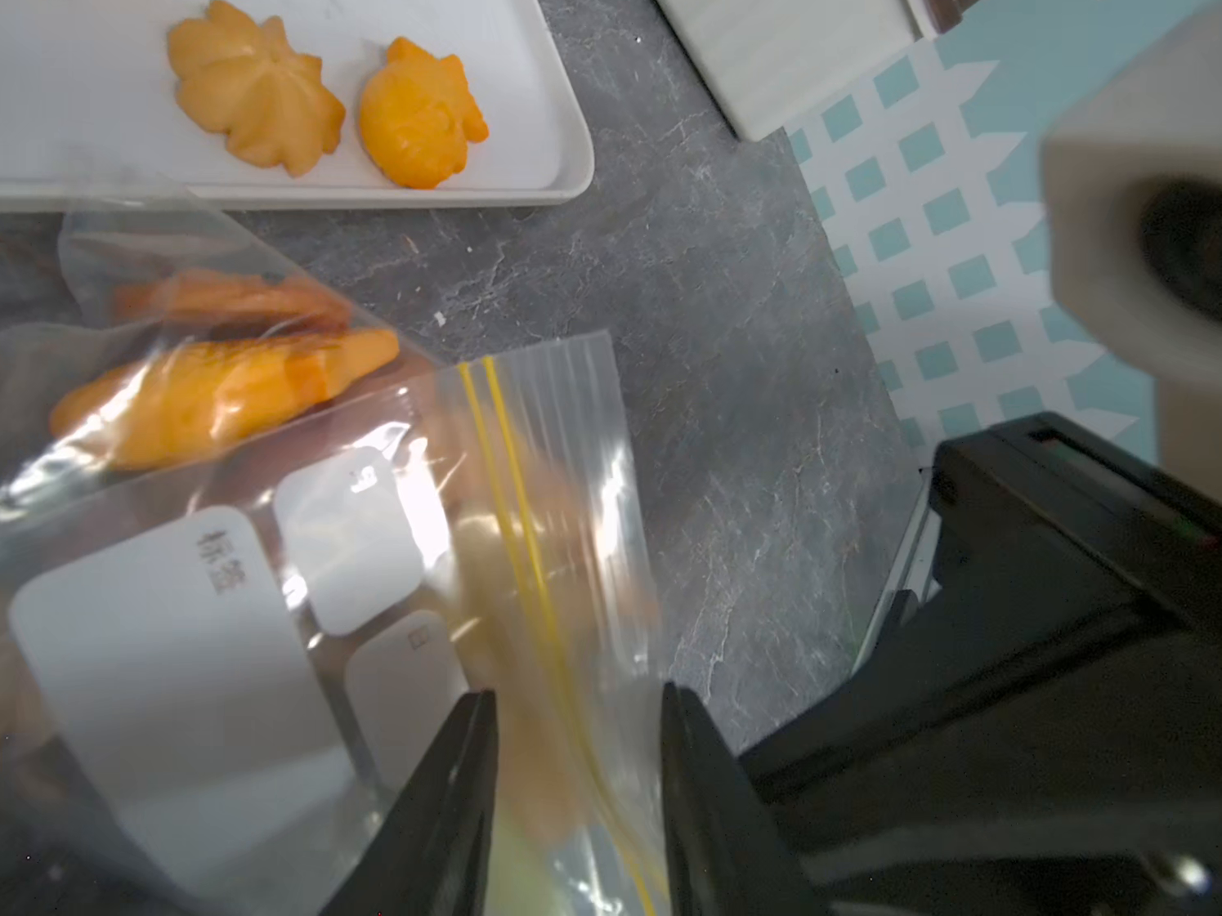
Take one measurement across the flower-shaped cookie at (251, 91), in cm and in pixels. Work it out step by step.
Physical size ≈ 3.1 cm
Edges: (212, 131), (292, 50)
Size in pixels = √((292 − 212)² + (131 − 50)²) = 114 px
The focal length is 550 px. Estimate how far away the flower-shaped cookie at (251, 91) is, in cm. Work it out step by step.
Depth = focal length × physical size ÷ size in pixels = 550 × 3.1 ÷ 114 = 15.0 cm
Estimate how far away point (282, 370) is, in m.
0.110
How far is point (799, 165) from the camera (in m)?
0.519
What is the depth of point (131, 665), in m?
0.081
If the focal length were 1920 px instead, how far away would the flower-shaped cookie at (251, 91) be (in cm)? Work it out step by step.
Depth = focal length × physical size ÷ size in pixels = 1920 × 3.1 ÷ 114 = 52.2 cm
